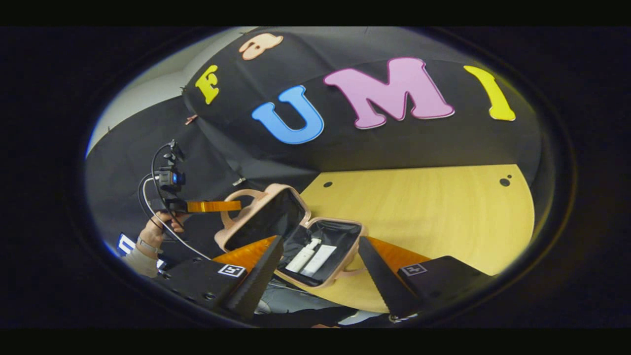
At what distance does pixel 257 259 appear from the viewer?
0.319ft

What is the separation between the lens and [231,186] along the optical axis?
909mm

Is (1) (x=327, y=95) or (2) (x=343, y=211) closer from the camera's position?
(1) (x=327, y=95)

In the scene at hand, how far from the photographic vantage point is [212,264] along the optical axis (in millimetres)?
67

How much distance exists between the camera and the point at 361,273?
0.346 metres

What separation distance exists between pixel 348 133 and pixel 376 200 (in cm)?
33.7

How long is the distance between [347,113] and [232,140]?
63.8cm

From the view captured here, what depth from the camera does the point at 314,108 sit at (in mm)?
506

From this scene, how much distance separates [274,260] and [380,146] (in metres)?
0.614

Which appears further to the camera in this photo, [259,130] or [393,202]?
[259,130]

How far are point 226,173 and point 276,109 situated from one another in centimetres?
57.0

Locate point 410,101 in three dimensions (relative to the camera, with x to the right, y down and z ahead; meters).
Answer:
(0.321, -0.337, 0.321)

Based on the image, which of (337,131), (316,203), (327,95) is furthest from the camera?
(316,203)

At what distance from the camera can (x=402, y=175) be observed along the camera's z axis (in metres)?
0.616

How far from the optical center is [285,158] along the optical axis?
82.1 centimetres

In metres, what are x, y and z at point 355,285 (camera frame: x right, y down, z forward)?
(0.113, 0.309, 0.322)

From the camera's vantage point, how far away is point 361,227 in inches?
17.71

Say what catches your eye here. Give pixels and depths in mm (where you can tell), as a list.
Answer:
- yellow table (434, 212): 393 mm
- white tube (322, 259): 434 mm
- white pump bottle (302, 256): 446 mm
- pink suitcase (296, 199)
